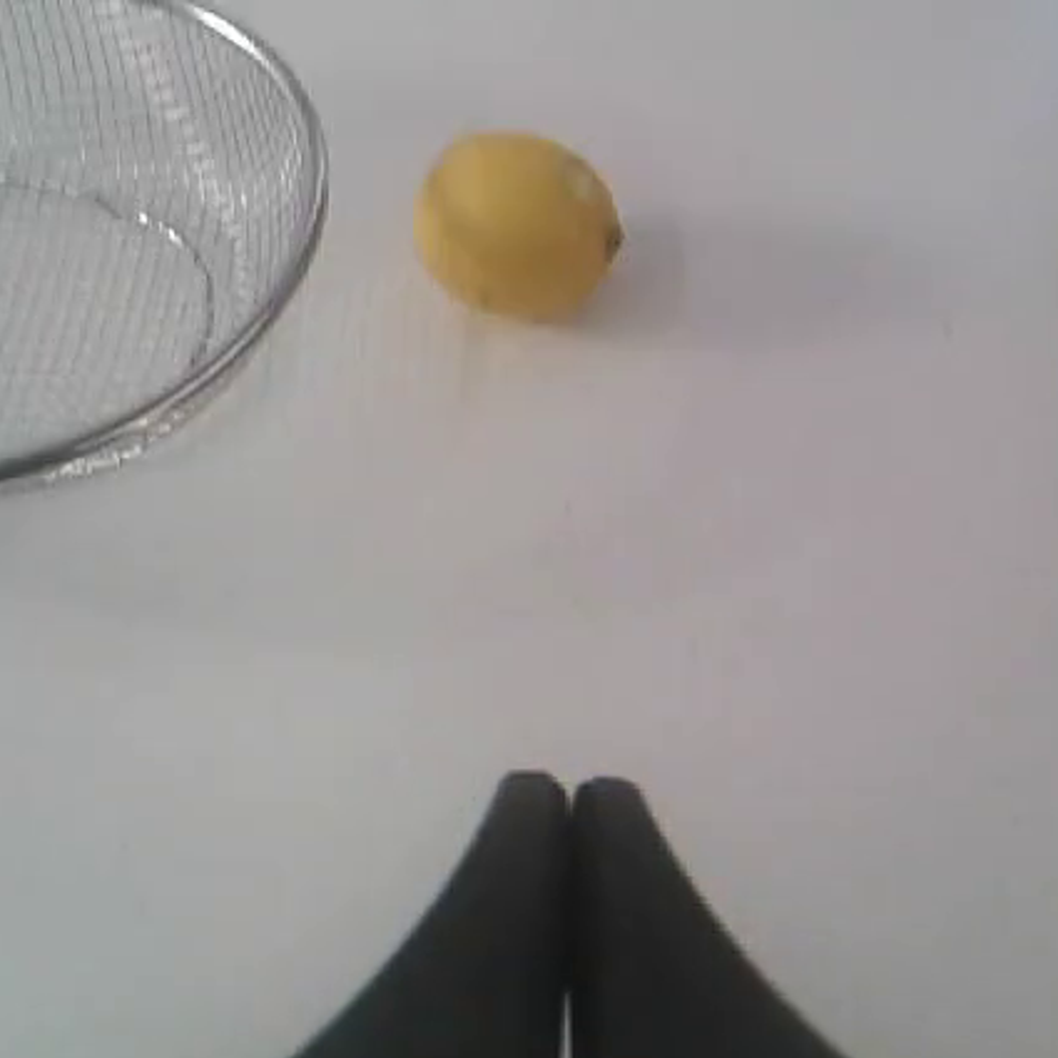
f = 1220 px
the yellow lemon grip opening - 0.066 m.
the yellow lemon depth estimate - 0.379 m.
